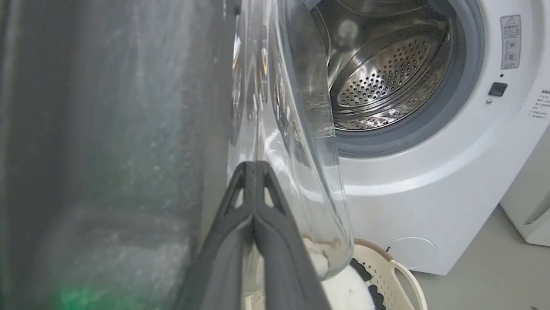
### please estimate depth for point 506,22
I'd estimate 41.7 cm.

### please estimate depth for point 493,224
I'd estimate 91.0 cm.

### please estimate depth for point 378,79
I'd estimate 81.2 cm.

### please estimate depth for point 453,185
I'd estimate 55.8 cm.

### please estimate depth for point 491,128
I'd estimate 50.4 cm.

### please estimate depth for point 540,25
I'd estimate 40.3 cm.

